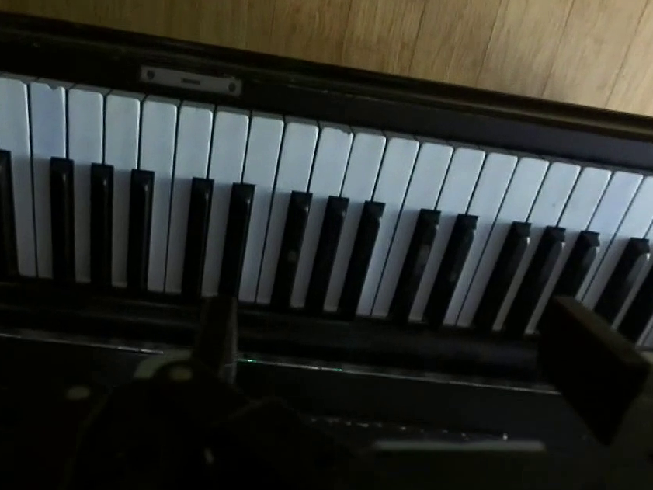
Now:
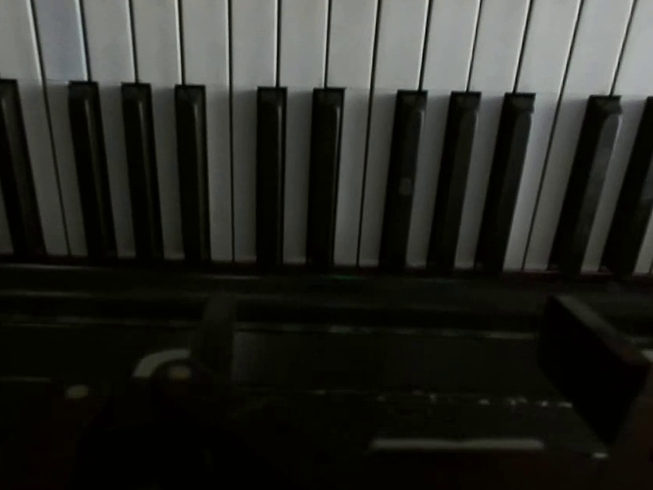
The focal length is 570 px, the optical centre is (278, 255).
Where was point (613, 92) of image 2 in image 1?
[436, 208]
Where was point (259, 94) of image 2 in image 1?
[193, 182]
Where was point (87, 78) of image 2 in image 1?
[65, 156]
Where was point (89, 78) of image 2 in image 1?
[67, 156]
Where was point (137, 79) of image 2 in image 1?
[103, 162]
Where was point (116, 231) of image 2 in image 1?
[76, 263]
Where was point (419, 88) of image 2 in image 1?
[307, 191]
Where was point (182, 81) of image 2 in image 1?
[137, 167]
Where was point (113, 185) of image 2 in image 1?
[78, 231]
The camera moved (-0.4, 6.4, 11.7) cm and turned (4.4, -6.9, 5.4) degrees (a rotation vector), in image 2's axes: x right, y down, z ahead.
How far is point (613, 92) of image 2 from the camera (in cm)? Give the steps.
Match in image 1: (436, 208)
Lens distortion: small
Corrected for the turn = (436, 208) rotated by (-4.4, 6.9, -5.4) degrees = (509, 232)
Parallax in y = 232 - 92 = 140 px
Pixels from centre = 232 - 255 = -23 px
Depth = (focal length * move down - pixels from centre * move ahead) / parallax = (570 * 6.4 - (-23) * 11.7) / 140 = (3648 - (-269.1)) / 140 = 3917.1 / 140 = 28.0 cm
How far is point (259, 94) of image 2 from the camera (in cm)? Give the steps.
Match in image 1: (193, 182)
Lens distortion: small
Corrected for the turn = (193, 182) rotated by (-4.4, 6.9, -5.4) degrees = (258, 232)
Parallax in y = 232 - 94 = 138 px
Pixels from centre = 232 - 255 = -23 px
Depth = (focal length * move down - pixels from centre * move ahead) / parallax = (570 * 6.4 - (-23) * 11.7) / 138 = (3648 - (-269.1)) / 138 = 3917.1 / 138 = 28.4 cm
